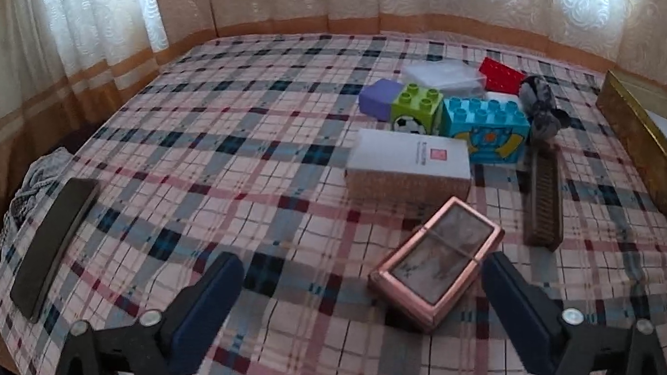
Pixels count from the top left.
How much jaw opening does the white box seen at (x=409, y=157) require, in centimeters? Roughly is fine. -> Around 5 centimeters across.
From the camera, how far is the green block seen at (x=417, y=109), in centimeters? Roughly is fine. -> Looks like 20 centimeters.
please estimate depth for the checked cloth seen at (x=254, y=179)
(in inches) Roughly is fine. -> Roughly 8 inches.
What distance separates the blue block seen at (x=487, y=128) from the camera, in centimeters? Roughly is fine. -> 19 centimeters.
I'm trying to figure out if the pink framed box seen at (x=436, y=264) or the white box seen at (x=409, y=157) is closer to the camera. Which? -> The pink framed box is closest.
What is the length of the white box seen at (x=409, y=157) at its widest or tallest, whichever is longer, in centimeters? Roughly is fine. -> I'd guess 8 centimeters.
